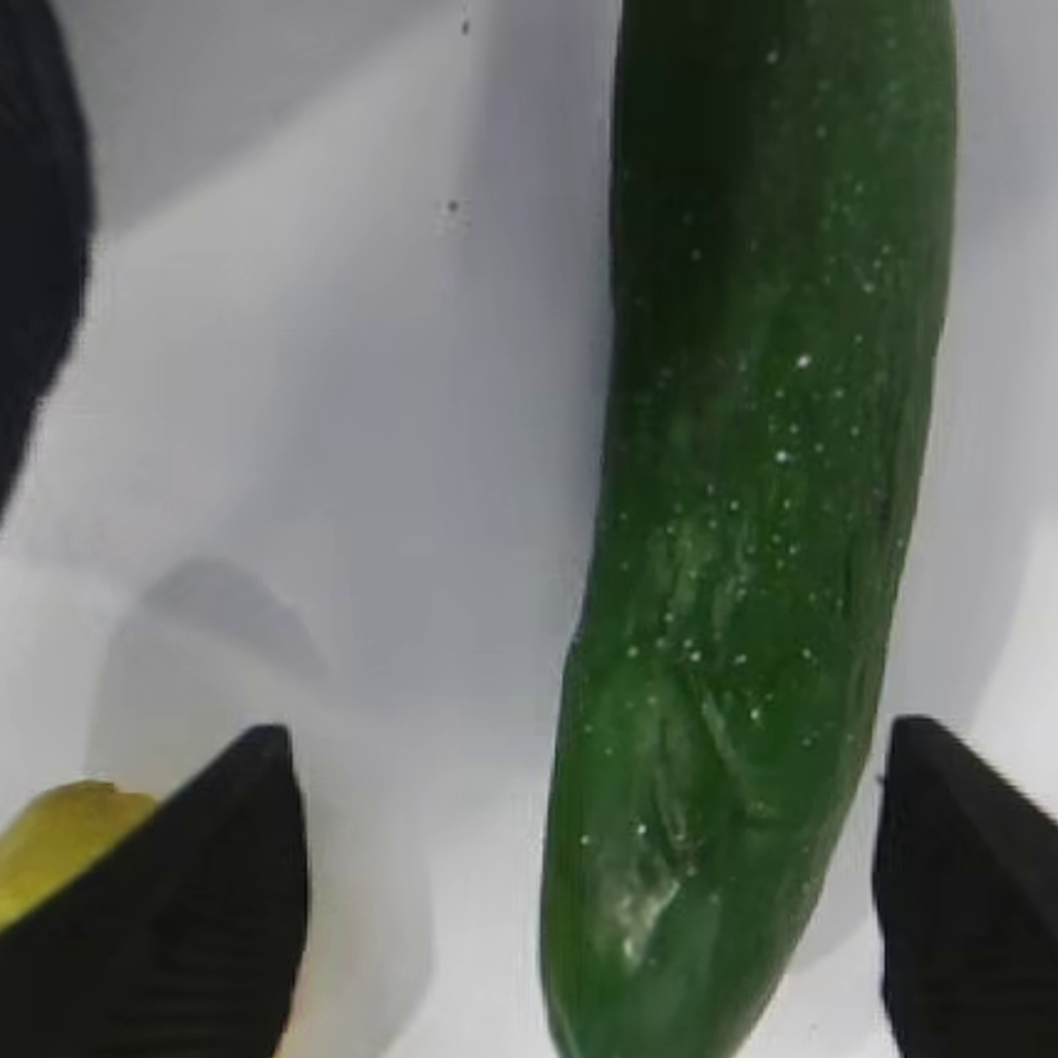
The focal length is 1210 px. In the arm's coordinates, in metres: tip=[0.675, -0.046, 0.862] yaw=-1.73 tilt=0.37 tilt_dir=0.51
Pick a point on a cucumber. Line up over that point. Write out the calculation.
Cucumber: pixel (779, 125)
Where the gripper would land: (628, 734)
Offset right in the image ≈ 0.016 m
Offset up in the image ≈ 0.071 m
Image right, in the arm's axes = (cos(yaw), sin(yaw)) = (cos(-1.73), sin(-1.73)) = (-0.159, -0.987)
Image up, in the arm's axes = (-sin(yaw), cos(yaw)) = (0.987, -0.159)
Move = offset right × image right + offset up × image up = 0.016 × (-0.159, -0.987) + 0.071 × (0.987, -0.159) = (0.068, -0.027) m
Goal = tip + move = (0.675, -0.046) + (0.068, -0.027) = (0.743, -0.073) m
Distance to move = √(0.068² + (-0.027)²) = 0.073 m
Lined up to begin with (within 0.02 m)? 0.073 ≥ 0.02, so no
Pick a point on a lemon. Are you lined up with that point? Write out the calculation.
Lemon: pixel (70, 823)
Where the gripper would land: (628, 734)
Offset right in the image ≈ -0.090 m
Offset up in the image ≈ -0.026 m
Image right, in the arm's axes = (cos(yaw), sin(yaw)) = (cos(-1.73), sin(-1.73)) = (-0.159, -0.987)
Image up, in the arm's axes = (-sin(yaw), cos(yaw)) = (0.987, -0.159)
Move = offset right × image right + offset up × image up = -0.090 × (-0.159, -0.987) + (-0.026) × (0.987, -0.159) = (-0.011, 0.093) m
Goal = tip + move = (0.675, -0.046) + (-0.011, 0.093) = (0.664, 0.047) m
Distance to move = √((-0.011)² + 0.093²) = 0.094 m
Lined up (within 0.02 m)? 0.094 ≥ 0.02, so no
